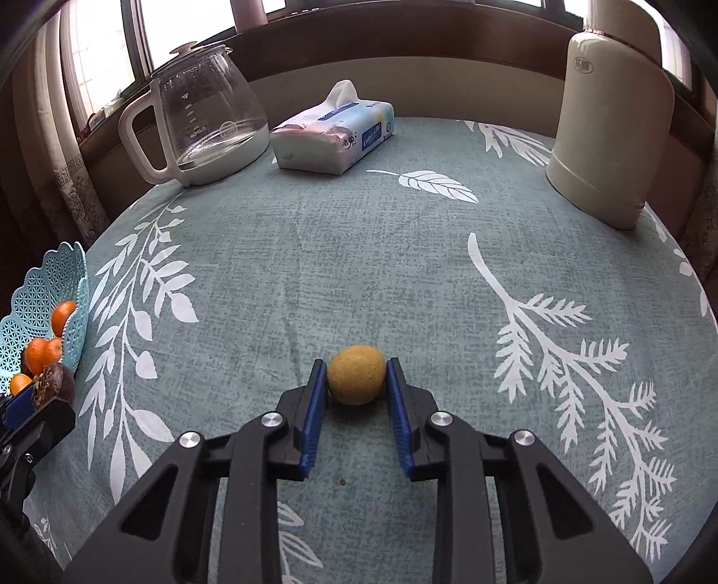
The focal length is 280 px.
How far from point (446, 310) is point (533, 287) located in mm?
59

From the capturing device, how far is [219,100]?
25.2 centimetres

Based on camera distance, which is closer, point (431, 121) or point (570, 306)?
point (570, 306)

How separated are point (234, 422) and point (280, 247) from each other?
0.398ft

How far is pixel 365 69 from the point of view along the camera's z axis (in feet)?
1.163

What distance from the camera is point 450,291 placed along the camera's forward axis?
0.489ft

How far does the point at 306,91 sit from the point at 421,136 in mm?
268

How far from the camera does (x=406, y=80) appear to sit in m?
0.358

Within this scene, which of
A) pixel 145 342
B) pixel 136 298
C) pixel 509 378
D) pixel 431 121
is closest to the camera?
pixel 509 378

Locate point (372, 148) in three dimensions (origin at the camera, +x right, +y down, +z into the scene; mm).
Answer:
(17, -166, 277)

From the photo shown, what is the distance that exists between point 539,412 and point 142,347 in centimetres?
24.6

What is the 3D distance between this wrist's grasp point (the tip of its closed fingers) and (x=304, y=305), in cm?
5.2

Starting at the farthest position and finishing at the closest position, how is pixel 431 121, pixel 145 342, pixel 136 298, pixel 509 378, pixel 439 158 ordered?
pixel 431 121
pixel 439 158
pixel 136 298
pixel 145 342
pixel 509 378

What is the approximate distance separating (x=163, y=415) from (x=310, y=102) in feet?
1.712

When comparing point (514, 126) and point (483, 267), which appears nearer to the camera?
point (483, 267)

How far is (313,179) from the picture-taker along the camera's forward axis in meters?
0.248

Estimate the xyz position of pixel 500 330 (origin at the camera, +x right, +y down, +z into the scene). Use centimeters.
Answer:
(7.5, 1.8, 12.9)

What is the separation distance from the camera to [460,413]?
4.27 inches

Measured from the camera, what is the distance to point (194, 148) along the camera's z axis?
0.983 feet

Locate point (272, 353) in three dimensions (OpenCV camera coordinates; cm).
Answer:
(-4.5, 3.0, 14.2)

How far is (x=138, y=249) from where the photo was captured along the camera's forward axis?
0.754ft

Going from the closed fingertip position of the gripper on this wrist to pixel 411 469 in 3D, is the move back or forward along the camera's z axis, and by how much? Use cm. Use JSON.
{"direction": "back", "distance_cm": 6.5}

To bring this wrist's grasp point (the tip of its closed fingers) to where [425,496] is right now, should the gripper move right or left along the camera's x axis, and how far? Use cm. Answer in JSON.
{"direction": "right", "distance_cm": 2.7}

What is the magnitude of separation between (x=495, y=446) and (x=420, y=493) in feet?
0.146

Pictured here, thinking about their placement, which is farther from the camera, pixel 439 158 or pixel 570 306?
pixel 439 158

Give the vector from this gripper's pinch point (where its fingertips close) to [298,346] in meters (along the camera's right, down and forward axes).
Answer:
(-0.032, -0.011, 0.013)

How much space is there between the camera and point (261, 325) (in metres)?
0.153
